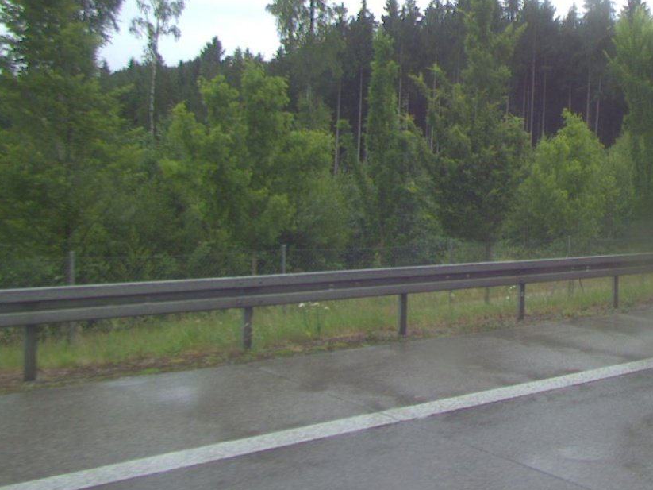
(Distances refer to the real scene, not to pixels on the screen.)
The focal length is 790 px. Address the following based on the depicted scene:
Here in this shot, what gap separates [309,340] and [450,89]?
6724 millimetres

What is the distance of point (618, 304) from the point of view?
11458 millimetres

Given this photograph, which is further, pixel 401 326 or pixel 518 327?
pixel 401 326

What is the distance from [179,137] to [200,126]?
0.34 metres

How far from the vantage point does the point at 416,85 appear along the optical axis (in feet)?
47.3

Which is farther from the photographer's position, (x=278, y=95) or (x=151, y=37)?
(x=151, y=37)

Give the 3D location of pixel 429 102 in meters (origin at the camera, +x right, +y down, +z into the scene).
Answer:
(1.88, -2.51, 14.32)

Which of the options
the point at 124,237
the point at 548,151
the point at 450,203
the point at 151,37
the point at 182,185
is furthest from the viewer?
the point at 151,37

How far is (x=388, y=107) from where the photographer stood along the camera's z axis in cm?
1371

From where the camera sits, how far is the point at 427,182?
14.8 metres

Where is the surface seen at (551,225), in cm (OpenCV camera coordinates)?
(465, -36, 1584)

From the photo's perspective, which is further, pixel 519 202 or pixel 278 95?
pixel 519 202

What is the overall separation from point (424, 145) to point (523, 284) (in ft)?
15.8

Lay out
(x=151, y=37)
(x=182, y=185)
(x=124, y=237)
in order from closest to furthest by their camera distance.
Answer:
(x=182, y=185) → (x=124, y=237) → (x=151, y=37)

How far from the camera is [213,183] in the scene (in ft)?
37.6

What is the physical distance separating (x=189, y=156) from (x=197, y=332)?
10.8 feet

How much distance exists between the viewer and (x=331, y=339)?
998cm

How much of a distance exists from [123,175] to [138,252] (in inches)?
619

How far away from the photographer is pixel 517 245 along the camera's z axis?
151 feet

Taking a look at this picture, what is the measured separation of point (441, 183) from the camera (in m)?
14.5

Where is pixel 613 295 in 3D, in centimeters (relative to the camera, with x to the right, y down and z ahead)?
(502, 89, 1326)

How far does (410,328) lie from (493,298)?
1939 millimetres

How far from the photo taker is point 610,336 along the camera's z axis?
9.00 metres
